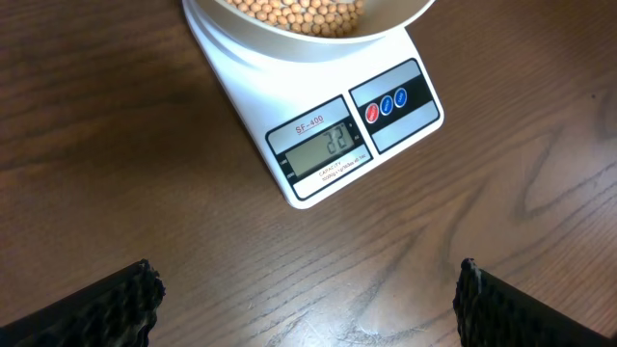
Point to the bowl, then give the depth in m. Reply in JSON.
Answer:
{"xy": [390, 24], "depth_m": 0.171}

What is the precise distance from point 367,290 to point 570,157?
24.9cm

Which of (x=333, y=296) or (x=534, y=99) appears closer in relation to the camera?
(x=333, y=296)

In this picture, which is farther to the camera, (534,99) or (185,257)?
(534,99)

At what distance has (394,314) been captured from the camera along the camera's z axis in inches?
9.71

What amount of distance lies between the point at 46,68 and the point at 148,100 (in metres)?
0.066

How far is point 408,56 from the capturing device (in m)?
0.252

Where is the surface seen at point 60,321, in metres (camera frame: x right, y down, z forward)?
(-0.049, 0.029, 0.060)

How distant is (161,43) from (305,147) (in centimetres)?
13.0

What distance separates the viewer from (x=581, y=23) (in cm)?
33.5

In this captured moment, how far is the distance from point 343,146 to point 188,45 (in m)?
0.137

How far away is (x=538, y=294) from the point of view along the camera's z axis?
0.925ft

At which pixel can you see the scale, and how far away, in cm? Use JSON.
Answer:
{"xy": [400, 130], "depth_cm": 24.9}

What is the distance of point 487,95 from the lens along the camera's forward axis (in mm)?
293

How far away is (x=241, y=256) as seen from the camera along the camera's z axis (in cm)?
22.3

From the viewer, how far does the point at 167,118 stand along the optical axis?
0.222 metres

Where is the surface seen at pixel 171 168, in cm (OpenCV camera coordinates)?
(-9.8, -0.4, 21.8)

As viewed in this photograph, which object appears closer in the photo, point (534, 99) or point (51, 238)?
point (51, 238)

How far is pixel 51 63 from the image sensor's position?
208 mm
